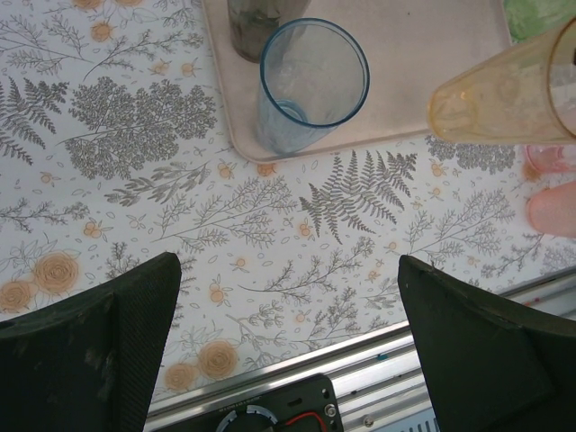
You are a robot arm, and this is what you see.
Input: How far off is the spot at column 554, row 277 from whoever took this picture? [mm] Digits only.
Output: 457
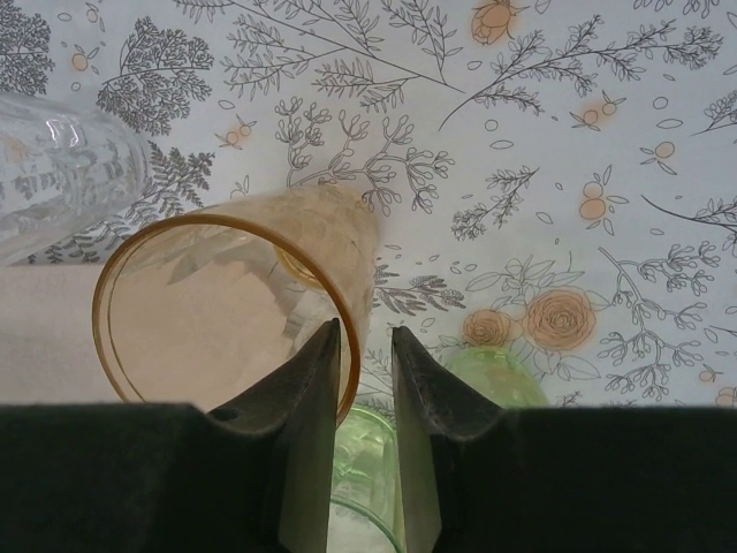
Input: How far off is the spot at column 628, row 327 from whoever took this picture? [mm] Digits only.
Output: 255
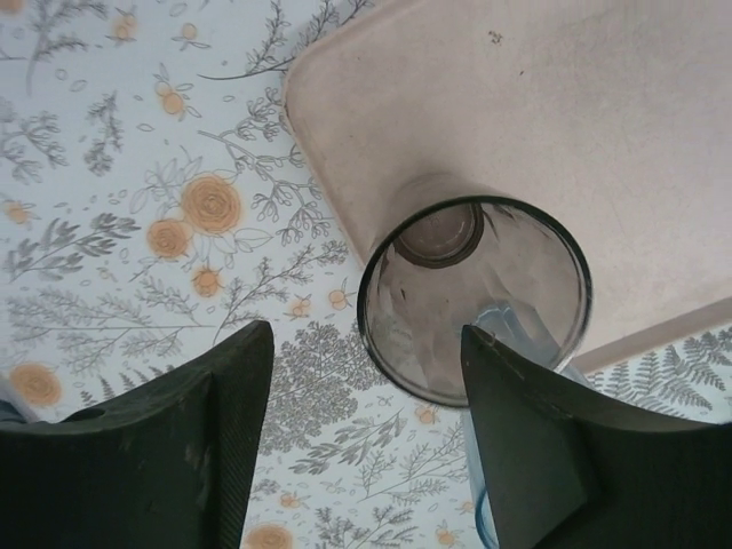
Input: How far off is the spot at column 88, row 23 from whoever took this picture? [mm] Digits only.
Output: 262
